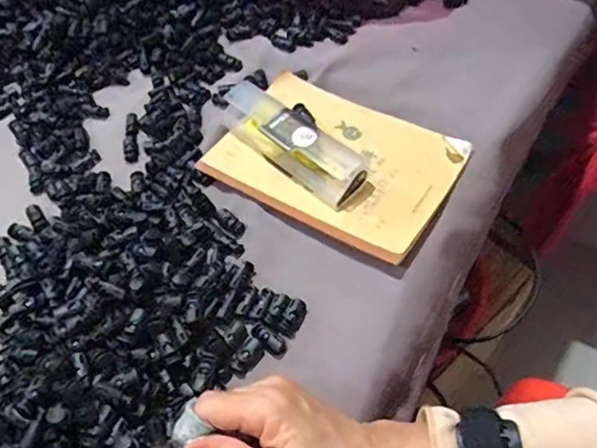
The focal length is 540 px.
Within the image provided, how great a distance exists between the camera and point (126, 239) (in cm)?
43.3

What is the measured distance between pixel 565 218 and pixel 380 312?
55.8cm

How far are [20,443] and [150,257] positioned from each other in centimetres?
15.1

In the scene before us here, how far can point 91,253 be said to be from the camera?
431 millimetres

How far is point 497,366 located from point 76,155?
2.632ft

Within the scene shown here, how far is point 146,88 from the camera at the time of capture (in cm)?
57.7

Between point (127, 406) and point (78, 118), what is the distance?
32.1cm

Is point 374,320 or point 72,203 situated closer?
point 374,320

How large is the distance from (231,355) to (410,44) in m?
0.382

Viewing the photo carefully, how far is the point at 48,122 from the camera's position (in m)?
0.545

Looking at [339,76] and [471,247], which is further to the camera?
[339,76]

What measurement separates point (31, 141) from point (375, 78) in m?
0.355

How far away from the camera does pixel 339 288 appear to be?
0.431m

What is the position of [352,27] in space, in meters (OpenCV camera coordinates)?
(0.059, -0.214, 0.583)

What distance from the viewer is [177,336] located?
0.387 metres

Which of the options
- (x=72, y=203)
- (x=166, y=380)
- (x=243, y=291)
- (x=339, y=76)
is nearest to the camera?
(x=166, y=380)

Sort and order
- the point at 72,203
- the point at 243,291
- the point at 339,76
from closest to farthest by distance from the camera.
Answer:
the point at 243,291 → the point at 72,203 → the point at 339,76

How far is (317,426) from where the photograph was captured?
0.309 meters

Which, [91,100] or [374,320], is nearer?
[374,320]

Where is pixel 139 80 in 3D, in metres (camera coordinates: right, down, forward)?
(-0.174, -0.157, 0.586)

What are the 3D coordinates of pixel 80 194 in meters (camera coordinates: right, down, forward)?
(-0.198, -0.027, 0.485)

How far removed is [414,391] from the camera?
1.394 ft

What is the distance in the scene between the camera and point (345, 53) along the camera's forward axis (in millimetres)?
562
